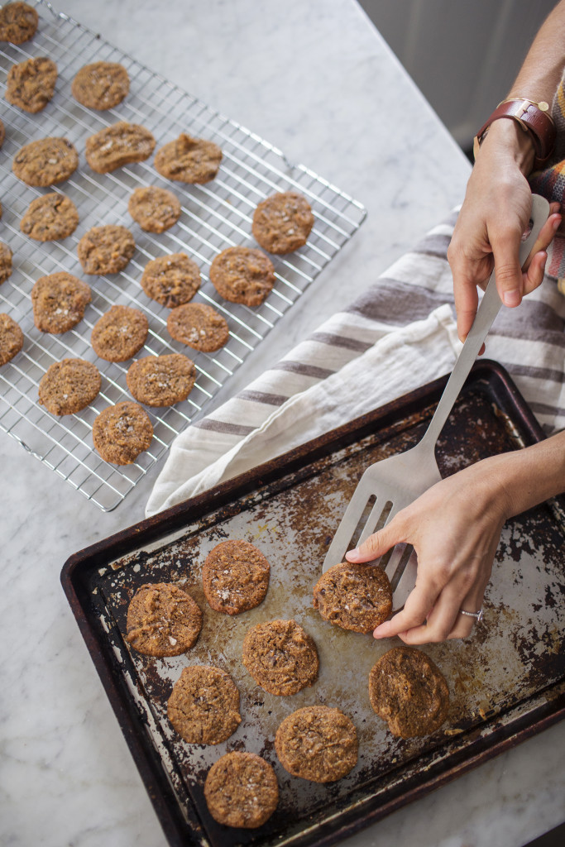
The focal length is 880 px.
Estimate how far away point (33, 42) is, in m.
0.897
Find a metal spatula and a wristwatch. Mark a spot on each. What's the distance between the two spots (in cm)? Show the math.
Metal spatula: pixel (421, 458), depth ~ 70.6 cm
Wristwatch: pixel (528, 122), depth ~ 70.2 cm
Difference across the image ~ 28.2 cm
Depth difference = 70.6 - 70.2 = 0.4 cm
Distance = sqrt(difference across the image**2 + depth difference**2) = sqrt(28.2**2 + 0.4**2) = 28.2 cm
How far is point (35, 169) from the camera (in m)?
0.846
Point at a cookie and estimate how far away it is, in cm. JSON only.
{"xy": [409, 692], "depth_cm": 66.7}
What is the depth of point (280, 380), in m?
0.774
